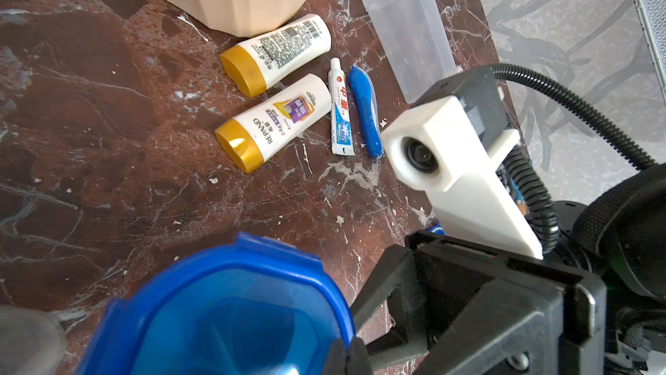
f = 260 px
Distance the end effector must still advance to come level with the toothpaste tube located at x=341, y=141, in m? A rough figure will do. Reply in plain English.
The forward distance from the fingertips along the tool axis to the toothpaste tube located at x=341, y=141 is 0.23 m.
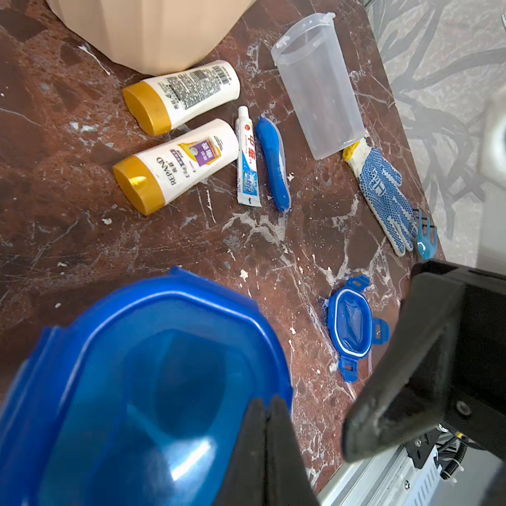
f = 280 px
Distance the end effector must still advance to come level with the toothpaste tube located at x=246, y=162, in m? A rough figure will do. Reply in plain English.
The forward distance from the fingertips along the tool axis to the toothpaste tube located at x=246, y=162 is 0.25 m.
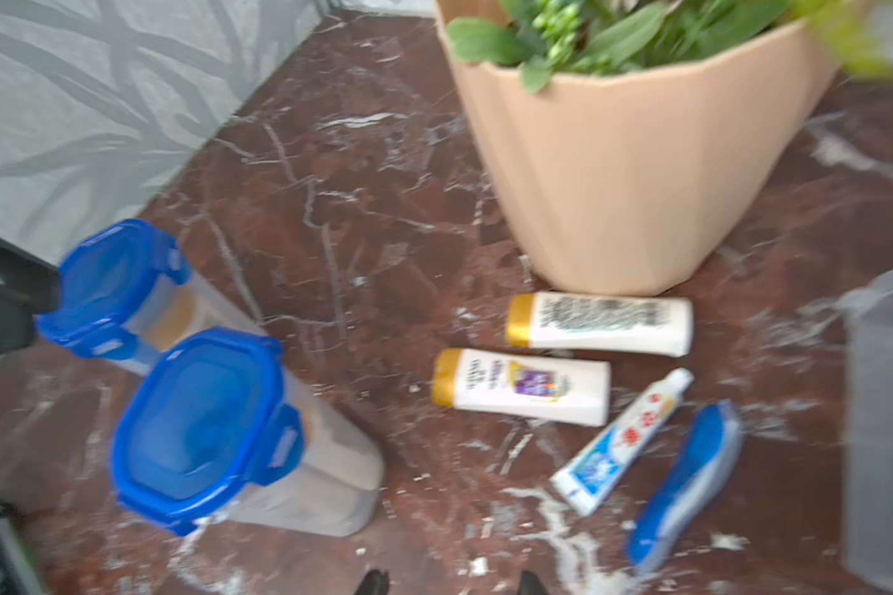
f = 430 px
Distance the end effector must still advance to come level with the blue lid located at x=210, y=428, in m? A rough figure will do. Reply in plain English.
The forward distance from the fingertips along the tool axis to the blue lid located at x=210, y=428 is 0.09 m.
